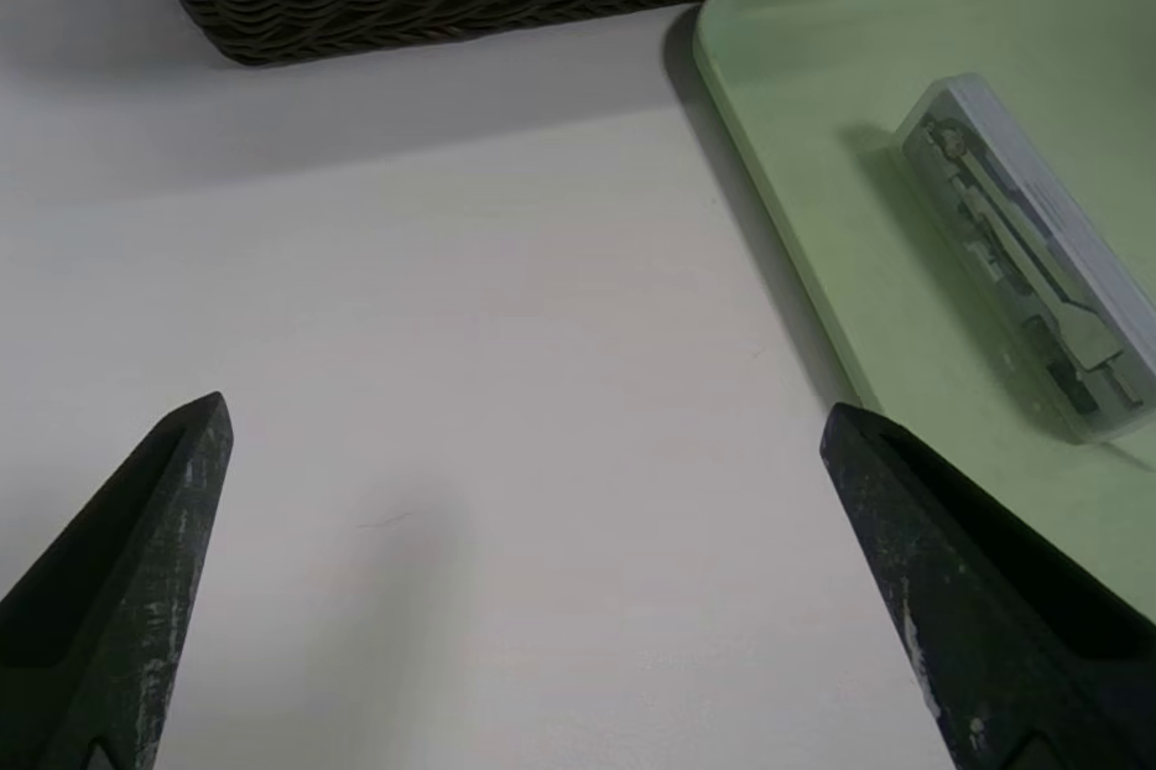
Measure the grey bar at column 1046, row 253 for me, longest side.
[1] 75 millimetres
[2] 46 millimetres
[3] 28 millimetres
[4] 123 millimetres
4
Tell me the distance between the camera and the grey bar at column 1046, row 253.
[1] 239 millimetres
[2] 367 millimetres
1
